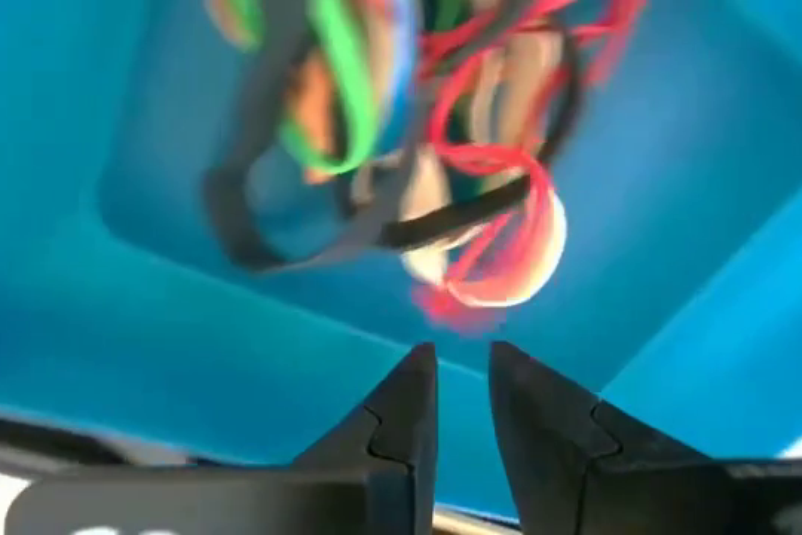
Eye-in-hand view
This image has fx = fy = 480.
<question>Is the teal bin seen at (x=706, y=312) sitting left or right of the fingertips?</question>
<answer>Confirmed: right.</answer>
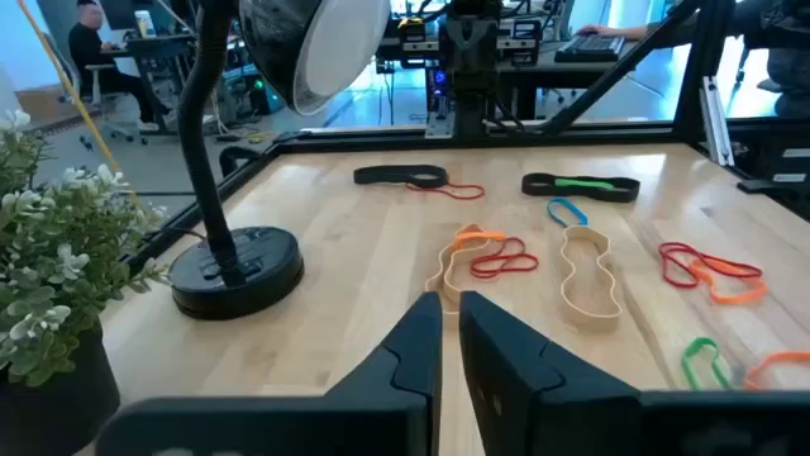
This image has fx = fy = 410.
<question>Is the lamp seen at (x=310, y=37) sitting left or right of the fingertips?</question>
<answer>Confirmed: left.</answer>
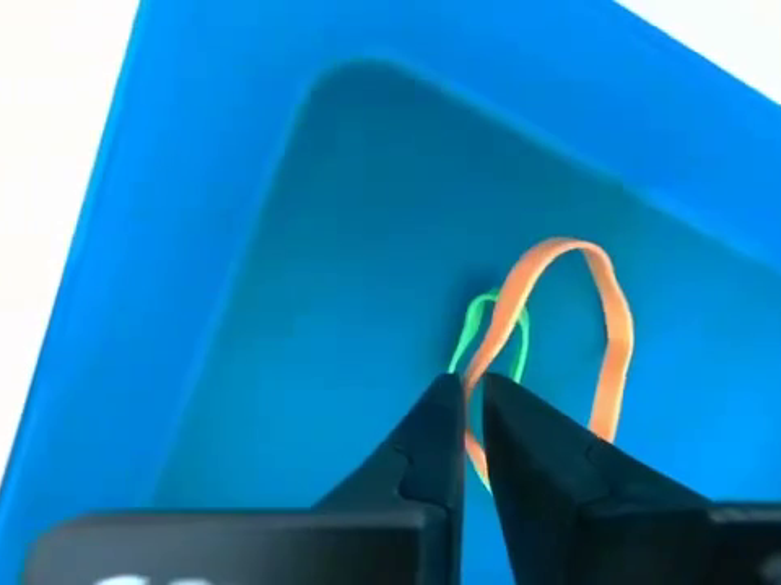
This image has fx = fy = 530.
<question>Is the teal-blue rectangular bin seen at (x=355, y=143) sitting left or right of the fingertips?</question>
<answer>Confirmed: left.</answer>
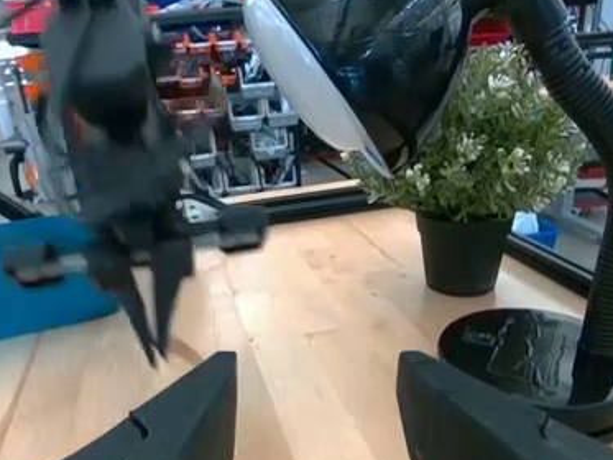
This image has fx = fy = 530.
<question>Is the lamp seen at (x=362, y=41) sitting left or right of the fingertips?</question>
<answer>Confirmed: right.</answer>
